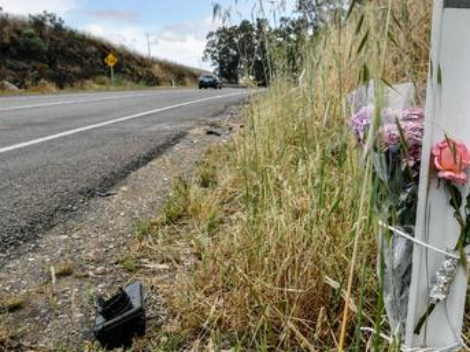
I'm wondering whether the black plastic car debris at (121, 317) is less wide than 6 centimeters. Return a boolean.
false
